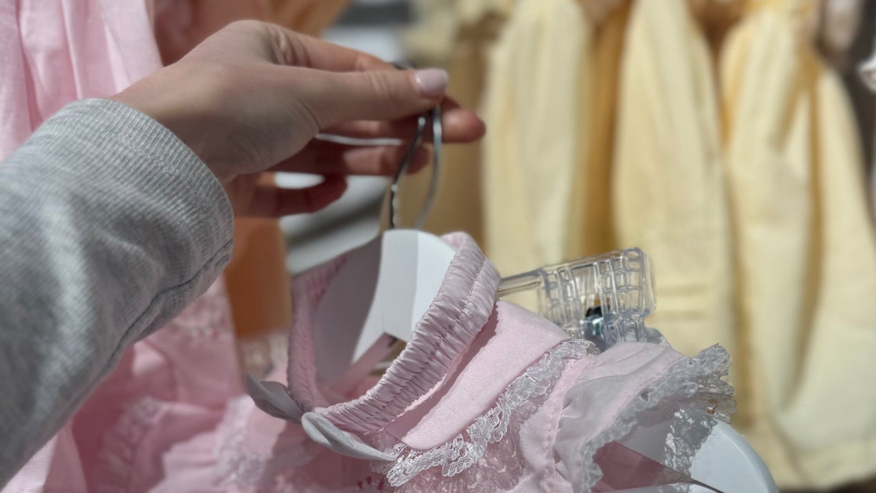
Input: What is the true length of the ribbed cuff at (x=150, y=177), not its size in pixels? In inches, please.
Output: Measured end to end, the ribbed cuff at (x=150, y=177) is approximately 3.1in.
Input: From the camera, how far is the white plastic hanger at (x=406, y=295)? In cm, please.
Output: Relative to the camera, the white plastic hanger at (x=406, y=295) sits at a depth of 66.1cm.
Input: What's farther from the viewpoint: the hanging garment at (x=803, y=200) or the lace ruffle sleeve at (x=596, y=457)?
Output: Of the hanging garment at (x=803, y=200) and the lace ruffle sleeve at (x=596, y=457), the one farther from the camera is the hanging garment.
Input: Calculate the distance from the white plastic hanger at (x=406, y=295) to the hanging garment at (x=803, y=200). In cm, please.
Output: The distance of the white plastic hanger at (x=406, y=295) from the hanging garment at (x=803, y=200) is about 39.9cm.
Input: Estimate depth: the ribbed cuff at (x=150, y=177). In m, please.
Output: Along the camera's viewing axis, the ribbed cuff at (x=150, y=177) is 0.535m out.
